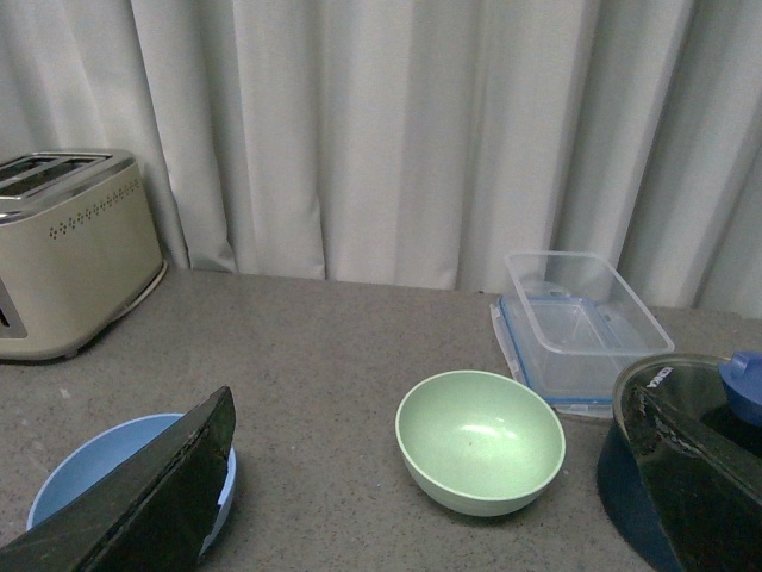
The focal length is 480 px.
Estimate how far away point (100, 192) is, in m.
0.554
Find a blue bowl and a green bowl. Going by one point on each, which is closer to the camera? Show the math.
Blue bowl: pixel (117, 443), depth ≈ 37.9 cm
Green bowl: pixel (482, 443), depth ≈ 42.9 cm
Compare the depths: 37.9 < 42.9
Closer to the camera: blue bowl
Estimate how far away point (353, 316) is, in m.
0.628
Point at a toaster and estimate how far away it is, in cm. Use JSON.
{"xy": [80, 255], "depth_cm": 52.7}
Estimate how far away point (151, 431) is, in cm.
38.4
